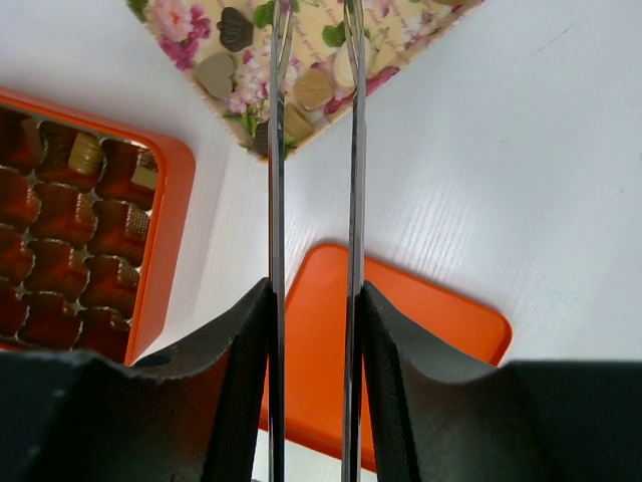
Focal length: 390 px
Prompt: How far forward of the tool tip is the box at (166, 231), along the tool axis? No need to be exact.
Response: 4 in

Prompt: For alignment with the box at (166, 231), would you move the gripper left or right?
Response: left

Prompt: how far is the tray at (400, 30) away from the gripper tips
No need to be exact.
Response: 9 in

